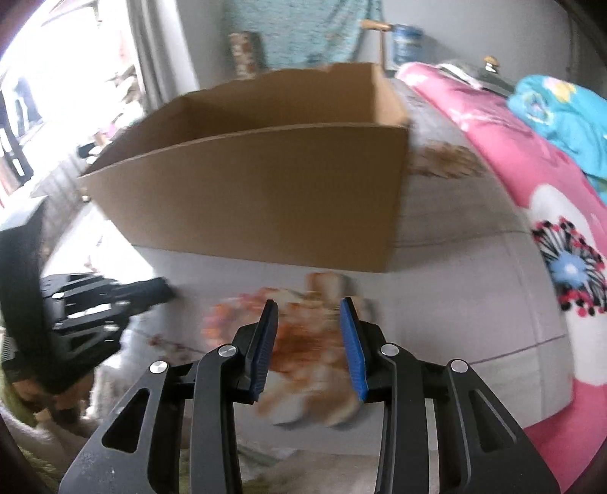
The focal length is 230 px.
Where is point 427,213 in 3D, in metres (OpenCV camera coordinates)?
(0.106, -0.033, 0.191)

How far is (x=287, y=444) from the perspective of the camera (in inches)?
4.05

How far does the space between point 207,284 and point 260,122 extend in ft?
0.80

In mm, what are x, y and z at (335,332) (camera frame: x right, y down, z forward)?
(16, 54, 146)

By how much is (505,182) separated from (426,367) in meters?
0.26

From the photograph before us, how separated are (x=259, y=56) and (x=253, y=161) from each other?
87.18 inches

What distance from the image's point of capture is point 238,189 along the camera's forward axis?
12.4 centimetres

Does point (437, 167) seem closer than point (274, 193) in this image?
No

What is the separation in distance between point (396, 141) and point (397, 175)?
0.71 inches

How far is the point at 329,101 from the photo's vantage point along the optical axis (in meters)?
0.26

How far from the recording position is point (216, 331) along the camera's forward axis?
15.6 centimetres

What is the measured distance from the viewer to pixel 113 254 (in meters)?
0.23

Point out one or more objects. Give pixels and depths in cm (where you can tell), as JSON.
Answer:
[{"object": "box", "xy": [258, 198], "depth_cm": 12.7}, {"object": "blurred bracelet", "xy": [227, 315]}, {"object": "pink bedcover", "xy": [511, 160]}]

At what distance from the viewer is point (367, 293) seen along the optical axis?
160 mm

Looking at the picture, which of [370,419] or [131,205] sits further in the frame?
[131,205]

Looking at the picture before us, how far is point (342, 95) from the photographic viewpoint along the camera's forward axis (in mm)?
248

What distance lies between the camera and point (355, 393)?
0.390 feet

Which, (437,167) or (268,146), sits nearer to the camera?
(268,146)
